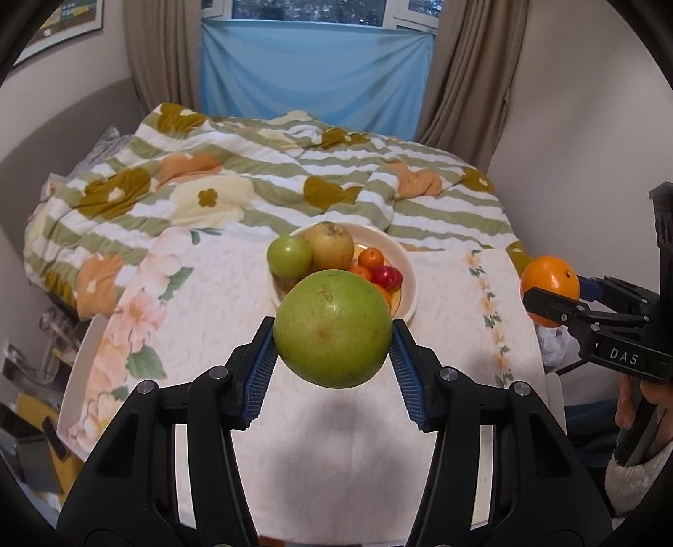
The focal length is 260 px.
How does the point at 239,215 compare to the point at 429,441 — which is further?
the point at 239,215

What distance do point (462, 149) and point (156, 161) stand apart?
1.547m

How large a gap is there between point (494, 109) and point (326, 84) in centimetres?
94.1

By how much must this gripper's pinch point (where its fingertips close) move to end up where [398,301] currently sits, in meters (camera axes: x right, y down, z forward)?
(0.088, 0.026, 0.215)

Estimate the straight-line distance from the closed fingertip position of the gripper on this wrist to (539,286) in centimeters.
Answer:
15.3

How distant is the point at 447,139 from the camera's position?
1.270 m

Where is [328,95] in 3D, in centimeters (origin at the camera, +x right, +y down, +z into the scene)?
(-3.8, -92.9, 128.4)

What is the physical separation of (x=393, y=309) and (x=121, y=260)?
0.739m

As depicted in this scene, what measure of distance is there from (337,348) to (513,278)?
1.476ft

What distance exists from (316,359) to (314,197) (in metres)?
0.711

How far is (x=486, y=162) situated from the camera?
122.2 centimetres

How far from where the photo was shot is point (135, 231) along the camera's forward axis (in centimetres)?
63.7

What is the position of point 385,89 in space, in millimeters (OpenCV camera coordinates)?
(284, -956, 1242)

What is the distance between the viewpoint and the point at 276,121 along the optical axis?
113.9 cm

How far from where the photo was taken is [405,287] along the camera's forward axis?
354mm

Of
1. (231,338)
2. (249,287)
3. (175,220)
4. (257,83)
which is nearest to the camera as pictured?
(231,338)

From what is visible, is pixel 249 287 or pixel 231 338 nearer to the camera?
pixel 231 338

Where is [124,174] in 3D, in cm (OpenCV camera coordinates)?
(-81.3, -31.6, 71.3)

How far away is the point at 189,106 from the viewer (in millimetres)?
1145

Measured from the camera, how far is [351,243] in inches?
13.69

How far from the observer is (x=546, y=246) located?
0.758m

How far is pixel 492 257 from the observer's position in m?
0.432

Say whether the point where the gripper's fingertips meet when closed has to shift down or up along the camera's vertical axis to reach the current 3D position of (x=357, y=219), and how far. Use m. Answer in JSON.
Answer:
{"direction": "up", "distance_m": 0.131}

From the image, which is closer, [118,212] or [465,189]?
[118,212]

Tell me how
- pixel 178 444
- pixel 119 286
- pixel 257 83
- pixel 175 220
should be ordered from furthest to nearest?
pixel 257 83, pixel 175 220, pixel 119 286, pixel 178 444

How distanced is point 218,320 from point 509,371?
41.3 centimetres

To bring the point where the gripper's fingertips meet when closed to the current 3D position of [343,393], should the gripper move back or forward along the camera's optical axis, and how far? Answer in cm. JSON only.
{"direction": "forward", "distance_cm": 13.3}
